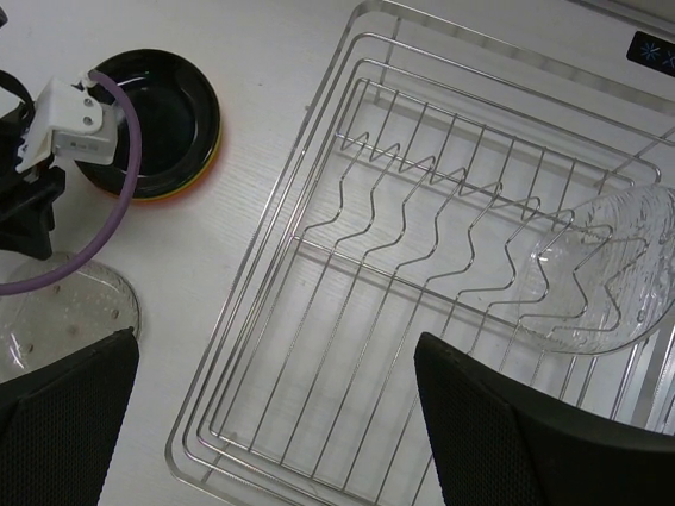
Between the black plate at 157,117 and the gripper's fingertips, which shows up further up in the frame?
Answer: the black plate at 157,117
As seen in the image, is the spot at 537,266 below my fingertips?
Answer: no
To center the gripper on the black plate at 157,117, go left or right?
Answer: left
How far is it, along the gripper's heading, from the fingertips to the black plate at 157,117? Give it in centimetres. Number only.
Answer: 34.3
